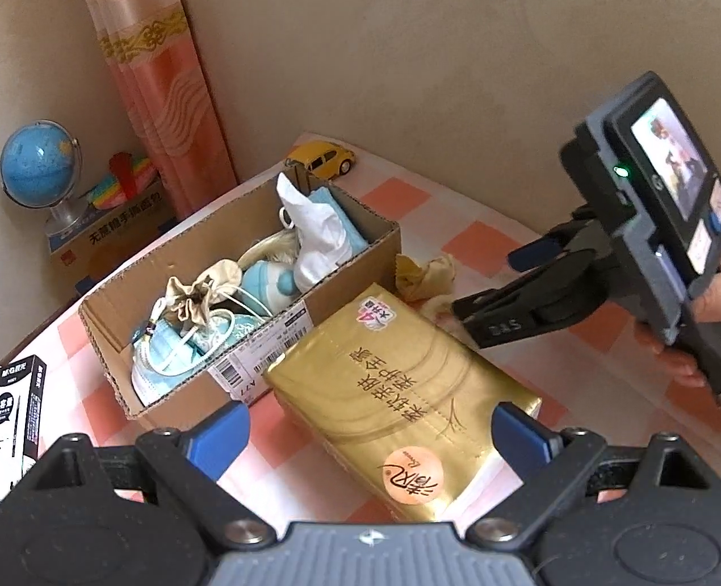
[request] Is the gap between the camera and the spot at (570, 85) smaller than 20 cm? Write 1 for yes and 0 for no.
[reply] 0
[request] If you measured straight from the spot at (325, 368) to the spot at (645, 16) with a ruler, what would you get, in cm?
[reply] About 30.7 cm apart.
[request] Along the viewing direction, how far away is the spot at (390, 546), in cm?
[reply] The camera is 5.4 cm from the spot at (390, 546).
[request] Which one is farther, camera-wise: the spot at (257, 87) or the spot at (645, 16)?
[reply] The spot at (257, 87), it's more distant.
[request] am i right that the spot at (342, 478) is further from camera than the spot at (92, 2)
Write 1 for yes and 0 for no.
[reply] 0
